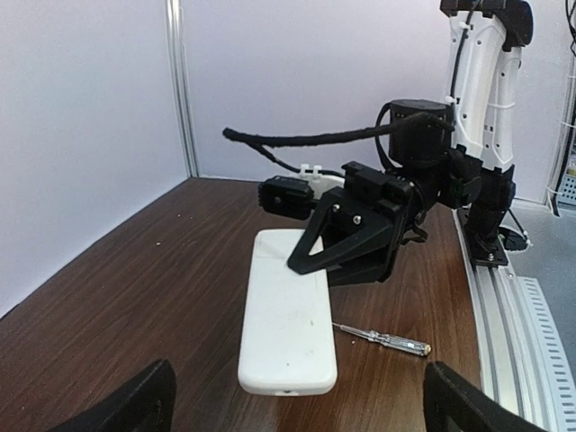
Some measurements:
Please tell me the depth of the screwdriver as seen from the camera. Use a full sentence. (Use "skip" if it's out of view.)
By my estimate, the screwdriver is 32.2 cm from the camera.

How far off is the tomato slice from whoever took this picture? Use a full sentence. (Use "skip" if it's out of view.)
skip

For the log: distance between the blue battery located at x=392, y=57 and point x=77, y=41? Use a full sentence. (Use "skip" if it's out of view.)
skip

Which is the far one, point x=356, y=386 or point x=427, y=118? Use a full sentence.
Between point x=356, y=386 and point x=427, y=118, the greater distance from the camera belongs to point x=356, y=386.

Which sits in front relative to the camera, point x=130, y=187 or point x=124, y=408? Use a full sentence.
From the camera's viewpoint, the closer of point x=130, y=187 and point x=124, y=408 is point x=124, y=408.

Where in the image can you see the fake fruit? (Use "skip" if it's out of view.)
skip

